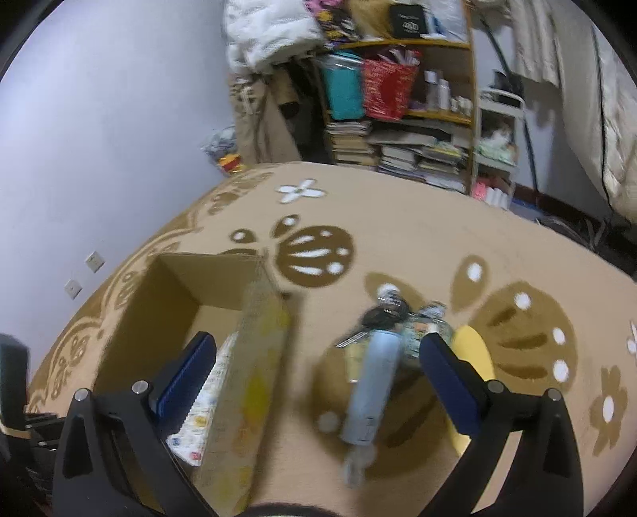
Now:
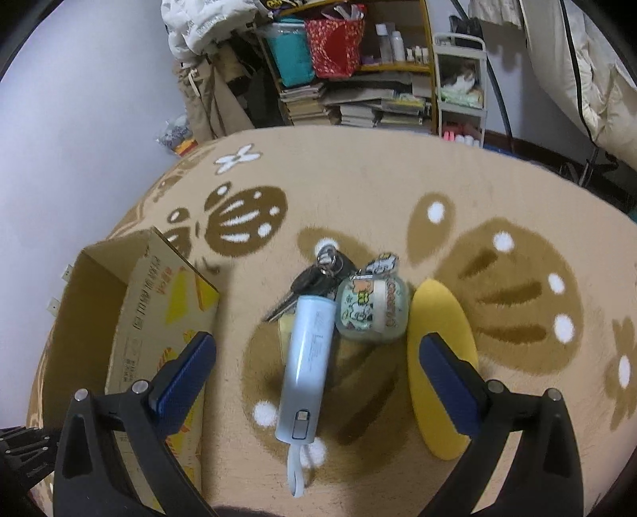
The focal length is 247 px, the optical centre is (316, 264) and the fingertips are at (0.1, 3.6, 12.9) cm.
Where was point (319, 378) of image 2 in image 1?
[384, 394]
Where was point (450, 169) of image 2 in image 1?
[488, 235]
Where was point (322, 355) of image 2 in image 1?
[389, 377]
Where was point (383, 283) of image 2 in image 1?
[436, 326]
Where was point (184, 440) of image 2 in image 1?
[252, 442]
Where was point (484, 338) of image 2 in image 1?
[500, 372]
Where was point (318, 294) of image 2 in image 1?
[383, 329]
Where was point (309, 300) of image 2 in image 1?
[382, 333]
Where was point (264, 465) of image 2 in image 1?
[321, 464]
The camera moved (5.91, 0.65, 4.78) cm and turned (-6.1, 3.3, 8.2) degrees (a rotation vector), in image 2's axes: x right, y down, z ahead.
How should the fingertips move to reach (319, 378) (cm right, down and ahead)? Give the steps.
Match in image 1: (384, 394)
Lens distortion: too large to triangulate
Depth ≈ 15.0 cm
Right of the camera ≈ 0.2 cm
Down from the camera ≈ 7.5 cm
From the fingertips = (right, down, depth) − fingertips = (0.2, 7.5, 15.0) − (0.1, 3.6, 12.9) = (0.1, 3.9, 2.1) cm
Between the fingers? no
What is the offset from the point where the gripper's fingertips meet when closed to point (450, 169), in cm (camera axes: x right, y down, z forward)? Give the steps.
Match in image 1: (488, 235)
Lens distortion: too large to triangulate
Depth ≈ 25.7 cm
Right of the camera ≈ 16.6 cm
Down from the camera ≈ -11.8 cm
From the fingertips = (right, down, depth) − fingertips = (16.6, -11.8, 25.7) − (0.1, 3.6, 12.9) = (16.5, -15.4, 12.8) cm
Between the fingers? no
